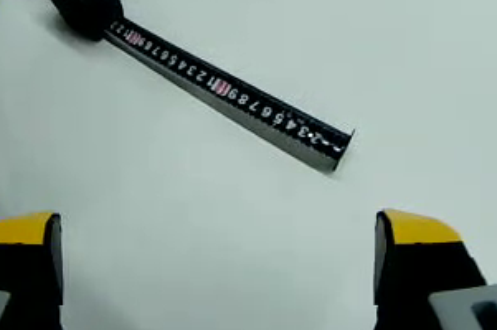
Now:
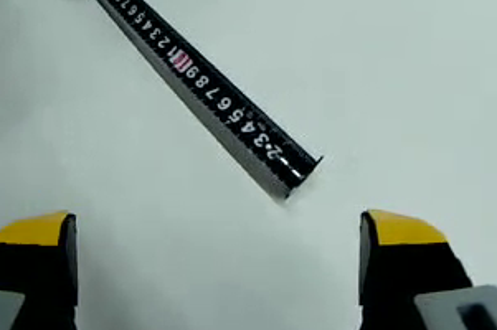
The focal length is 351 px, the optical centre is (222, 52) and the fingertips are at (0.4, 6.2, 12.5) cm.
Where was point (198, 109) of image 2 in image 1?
[246, 121]
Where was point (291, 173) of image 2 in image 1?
[333, 150]
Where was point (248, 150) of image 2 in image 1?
[297, 142]
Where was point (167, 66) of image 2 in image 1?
[211, 94]
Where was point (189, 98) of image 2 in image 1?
[236, 114]
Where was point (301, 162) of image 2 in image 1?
[338, 139]
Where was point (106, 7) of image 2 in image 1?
[138, 57]
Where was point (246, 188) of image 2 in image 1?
[295, 172]
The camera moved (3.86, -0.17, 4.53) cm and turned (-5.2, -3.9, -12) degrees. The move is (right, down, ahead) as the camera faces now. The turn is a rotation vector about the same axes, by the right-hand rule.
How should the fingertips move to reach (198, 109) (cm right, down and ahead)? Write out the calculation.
In image 1: (246, 121)
Lens distortion: small
Without the rotation = (246, 121) rotated by (5.2, 3.9, 12) degrees = (258, 95)
Shift in x = 258 - 198 = 60 px
Pixels from centre = 258 - 222 = 36 px
Depth = (focal length × move right - pixels from centre × move ahead) / shift = (351 × 3.86 - 36 × 4.53) / 60 = (1354.86 - 163.08) / 60 = 1191.78 / 60 = 19.9 cm
Right of the camera = (x - centre x) × depth / focal length = (198 - 222) × 19.9 / 351 = -1.4 cm
Down from the camera = (y - centre y) × depth / focal length = (109 - 52) × 19.9 / 351 = 3.2 cm
Offset = (right, down, depth) - fingertips = (-1.4, 3.2, 19.9) - (0.4, 6.2, 12.5) = (-1.8, -3.0, 7.4) cm
Between the fingers? no
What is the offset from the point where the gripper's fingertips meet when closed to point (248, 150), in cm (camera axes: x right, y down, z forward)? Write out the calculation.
In image 1: (297, 142)
Lens distortion: small
Without the rotation = (297, 142) rotated by (5.2, 3.9, 12) degrees = (303, 126)
Shift in x = 303 - 248 = 55 px
Pixels from centre = 303 - 222 = 81 px
Depth = (focal length × move right - pixels from centre × move ahead) / shift = (351 × 3.86 - 81 × 4.53) / 55 = (1354.86 - 366.93) / 55 = 987.93 / 55 = 18.0 cm
Right of the camera ≈ 1.4 cm
Down from the camera ≈ 5.2 cm
Offset = (right, down, depth) - fingertips = (1.4, 5.2, 18.0) - (0.4, 6.2, 12.5) = (1.0, -1.0, 5.5) cm
Between the fingers? no
